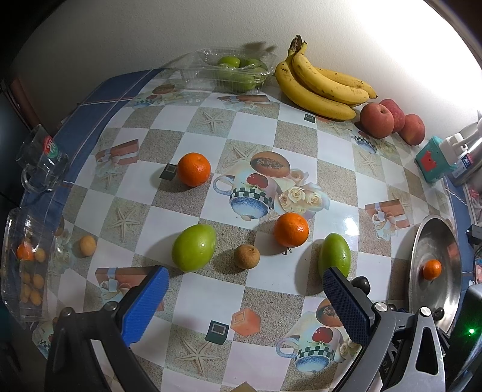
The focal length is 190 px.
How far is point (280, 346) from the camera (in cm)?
15.4
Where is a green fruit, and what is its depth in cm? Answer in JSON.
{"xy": [193, 249], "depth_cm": 15.8}
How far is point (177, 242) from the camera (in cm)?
16.0
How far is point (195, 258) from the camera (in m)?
0.16
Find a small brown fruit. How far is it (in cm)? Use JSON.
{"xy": [246, 255], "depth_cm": 17.0}
